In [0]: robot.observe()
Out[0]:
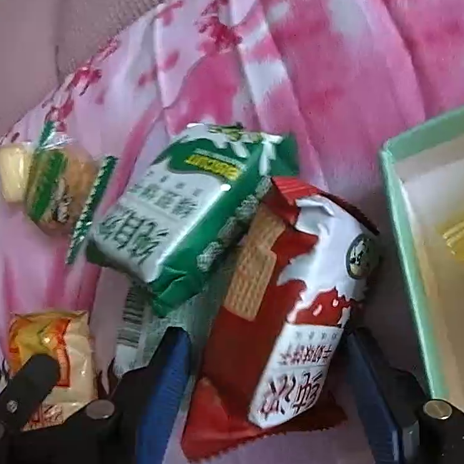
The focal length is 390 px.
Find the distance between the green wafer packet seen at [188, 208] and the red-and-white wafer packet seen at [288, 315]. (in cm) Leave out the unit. 4.5
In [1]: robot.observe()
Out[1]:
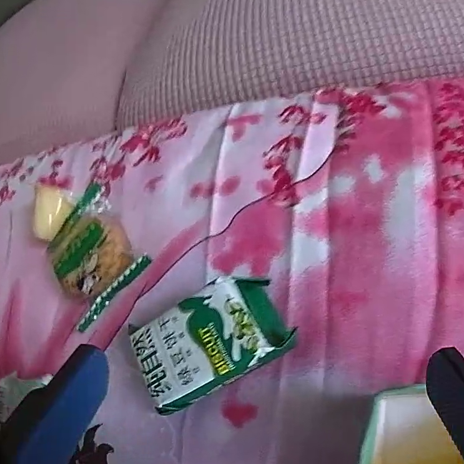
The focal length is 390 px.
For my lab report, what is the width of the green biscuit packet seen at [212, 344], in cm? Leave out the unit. 4.2
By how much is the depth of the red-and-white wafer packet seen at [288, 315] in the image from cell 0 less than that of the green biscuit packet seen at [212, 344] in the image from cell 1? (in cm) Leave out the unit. 6.1
